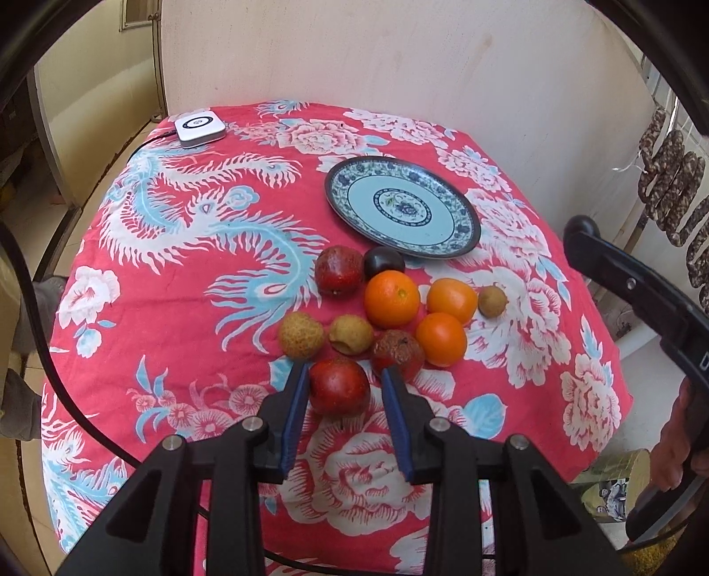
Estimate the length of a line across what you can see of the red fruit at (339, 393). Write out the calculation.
True span ≈ 2.9 cm
Opposite edges: (337, 357), (341, 418)
Apparent span = √((341 − 337)² + (418 − 357)²) = 61 px
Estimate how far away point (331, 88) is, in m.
0.334
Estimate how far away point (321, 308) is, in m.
0.169
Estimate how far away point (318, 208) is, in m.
0.218
